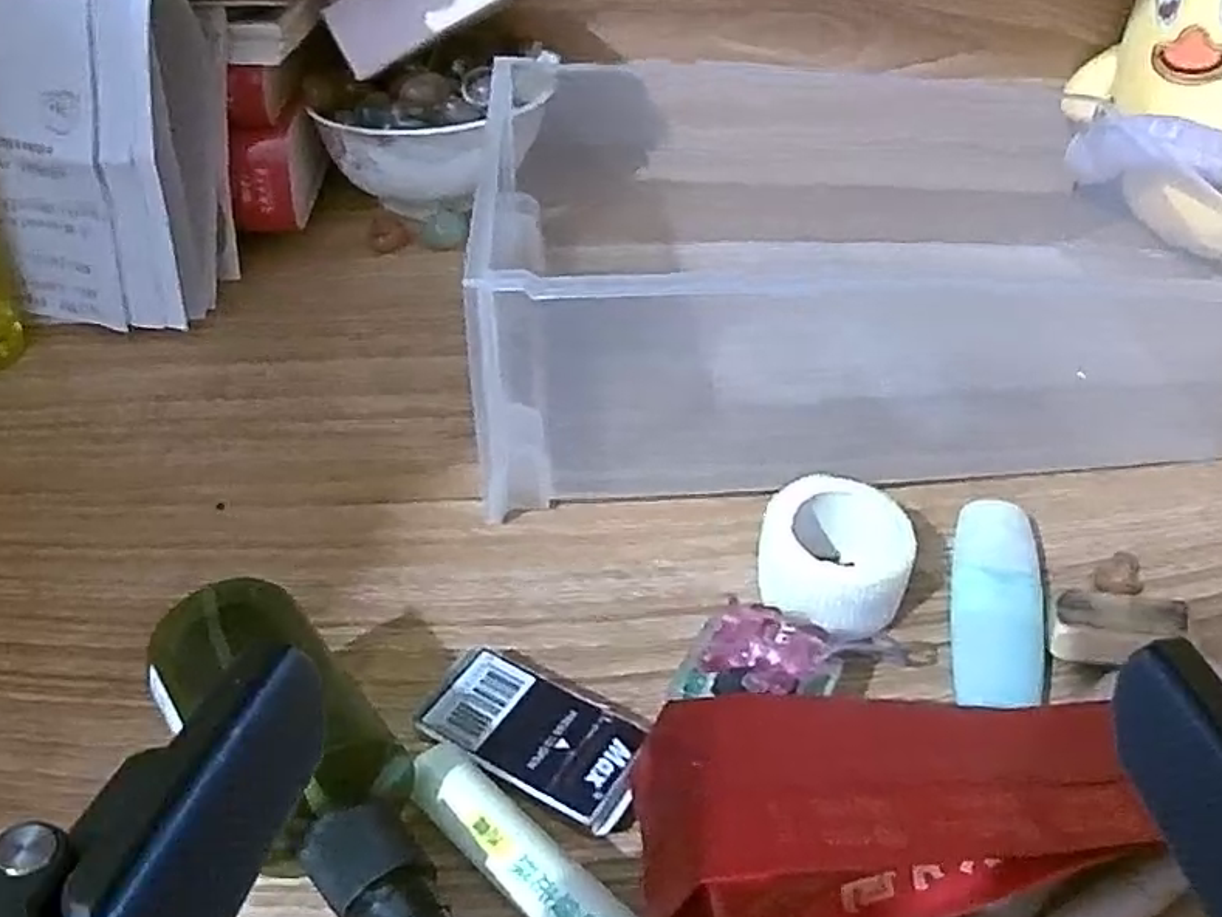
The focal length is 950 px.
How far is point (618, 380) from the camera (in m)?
0.237
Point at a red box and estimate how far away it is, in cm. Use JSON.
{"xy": [877, 810], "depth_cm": 15.6}
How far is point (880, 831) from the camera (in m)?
0.151
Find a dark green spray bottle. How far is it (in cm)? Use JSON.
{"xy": [355, 750], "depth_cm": 16.0}
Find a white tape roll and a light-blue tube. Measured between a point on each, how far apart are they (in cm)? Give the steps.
White tape roll: at (838, 555), depth ≈ 24.0 cm
Light-blue tube: at (996, 625), depth ≈ 22.5 cm
Offset in the image plane ≈ 4.2 cm
Depth offset = 24.0 − 22.5 = 1.5 cm
Distance = √(offset in the image plane² + depth offset²) = √(4.2² + 1.5²) = 4.5 cm
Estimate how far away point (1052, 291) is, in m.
0.241
